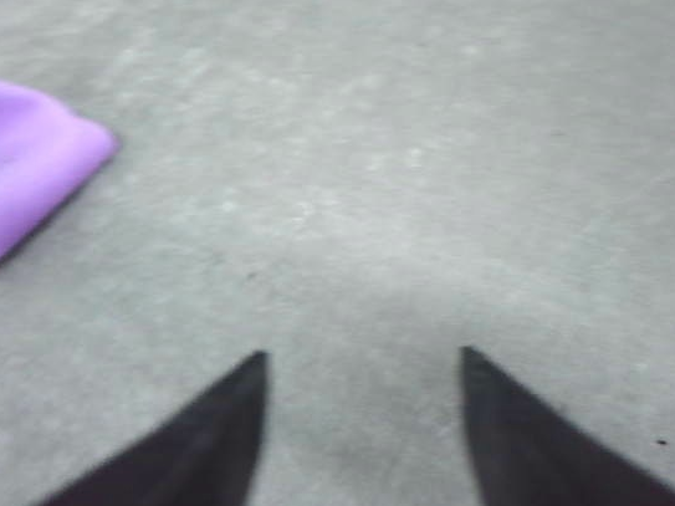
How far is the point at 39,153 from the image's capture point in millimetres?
383

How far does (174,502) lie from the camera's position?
0.253 feet

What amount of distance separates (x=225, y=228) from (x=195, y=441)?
0.962 ft

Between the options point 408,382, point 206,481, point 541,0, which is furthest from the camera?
point 541,0

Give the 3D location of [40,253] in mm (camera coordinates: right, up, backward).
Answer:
(-187, 0, -366)

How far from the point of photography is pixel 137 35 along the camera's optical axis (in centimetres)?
46.4

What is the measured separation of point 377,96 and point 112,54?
0.705 ft

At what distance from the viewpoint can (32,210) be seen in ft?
1.203

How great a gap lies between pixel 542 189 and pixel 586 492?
1.104 ft

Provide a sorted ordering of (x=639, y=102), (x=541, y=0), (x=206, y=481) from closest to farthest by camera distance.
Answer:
(x=206, y=481), (x=639, y=102), (x=541, y=0)

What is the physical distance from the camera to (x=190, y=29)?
0.467 m

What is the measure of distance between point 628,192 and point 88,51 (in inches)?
16.64

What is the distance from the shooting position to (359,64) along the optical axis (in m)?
0.444

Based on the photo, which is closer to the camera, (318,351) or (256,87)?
(318,351)

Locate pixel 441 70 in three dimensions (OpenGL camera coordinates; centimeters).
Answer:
(8.3, 14.5, -43.9)

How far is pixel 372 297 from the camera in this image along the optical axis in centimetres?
34.4

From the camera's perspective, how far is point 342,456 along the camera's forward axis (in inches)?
11.81

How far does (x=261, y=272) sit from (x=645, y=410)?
0.234m

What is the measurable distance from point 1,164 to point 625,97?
1.465 feet

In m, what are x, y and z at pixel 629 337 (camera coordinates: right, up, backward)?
(0.172, -0.050, -0.327)

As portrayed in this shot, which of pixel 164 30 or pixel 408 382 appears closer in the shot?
pixel 408 382

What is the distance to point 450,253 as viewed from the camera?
0.358 metres
